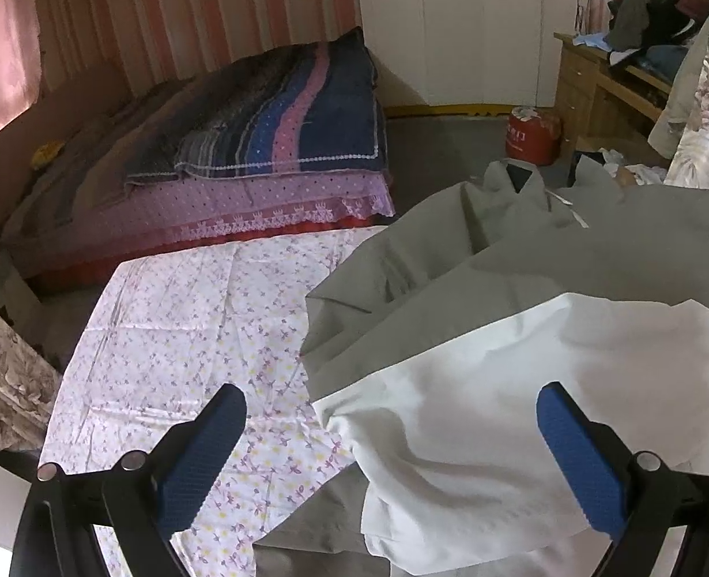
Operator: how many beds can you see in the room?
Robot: just one
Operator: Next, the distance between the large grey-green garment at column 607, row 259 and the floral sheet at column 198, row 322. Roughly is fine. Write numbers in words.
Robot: thirty-two centimetres
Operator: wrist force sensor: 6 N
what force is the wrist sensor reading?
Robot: 6 N
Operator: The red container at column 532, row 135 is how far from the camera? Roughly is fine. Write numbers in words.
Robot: one hundred fifty-seven centimetres
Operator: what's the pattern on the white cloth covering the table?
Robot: small flowers
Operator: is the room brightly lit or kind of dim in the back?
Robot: kind of dim
